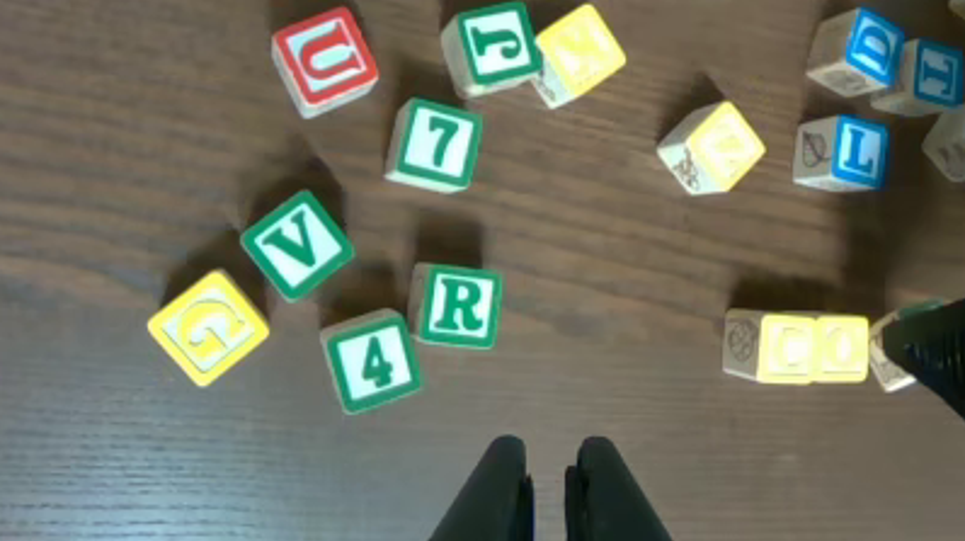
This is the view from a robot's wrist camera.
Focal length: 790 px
Splitting the image with a vertical line between the yellow cube at (580,54) and the yellow block at (726,149), is the yellow cube at (580,54) in the right or left part?
Answer:
Left.
Hit the yellow block at (726,149) sideways toward the farthest side edge of the frame. Which way is that, right or left?
Answer:
Left.
Suppose a haze effect is added that grows stronger toward the bottom of the picture; which of the yellow cube at (580,54) or the yellow block at (726,149) looks hazier?
Answer:
The yellow block.
